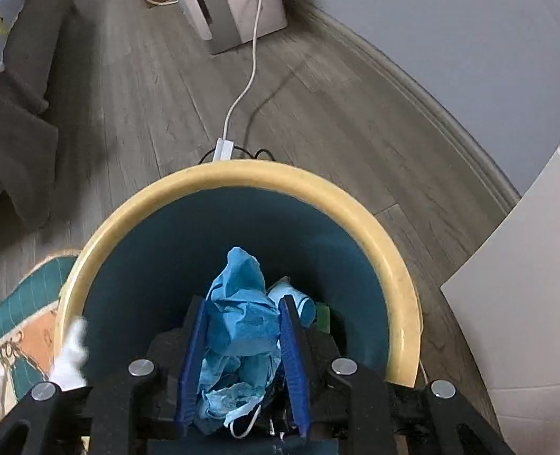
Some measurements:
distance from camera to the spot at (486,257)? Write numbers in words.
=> Twenty-nine centimetres
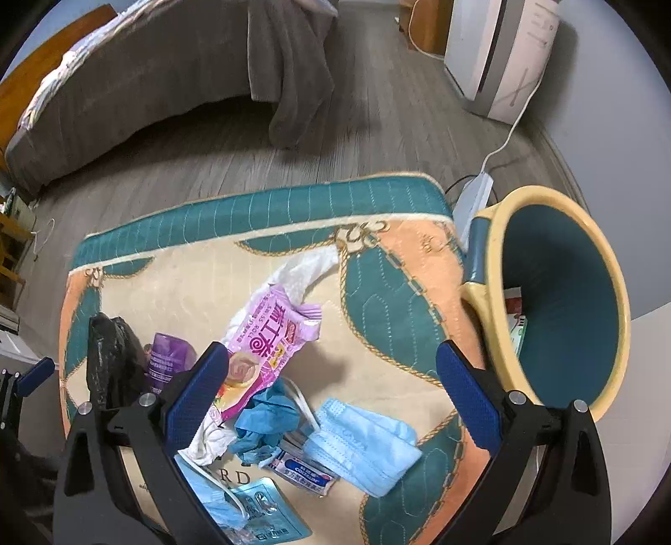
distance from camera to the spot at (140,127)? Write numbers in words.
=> Fifty-five centimetres
